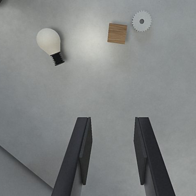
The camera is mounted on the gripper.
Query: Is the target, the gear at pixel 145,19, left or right of where the fingers are?
Result: Right.
Query: Give the up/down error between the gripper's forward axis and the bulb at pixel 50,44, measured in the wrist camera view. [cm] Round it. Say it as you would aloud.
Result: Up: two centimetres.
Query: How much more must the gripper move forward for its fingers to be level with the block at pixel 116,33? [cm] Round it. Say it as you would aloud.
Result: Twenty-seven centimetres.
Query: What is the depth gap between the gripper fingertips and the bulb at pixel 50,44, along the approach direction only? [cm] Round it. Say it as you would aloud.
Result: Twenty-seven centimetres.
Query: Up-down offset from the TCP line to the block at pixel 116,33, per the wrist camera? [cm] Round it. Say it as you would aloud.
Result: Up: four centimetres.
Query: left or right of the gripper, the bulb at pixel 50,44?
Result: Left.
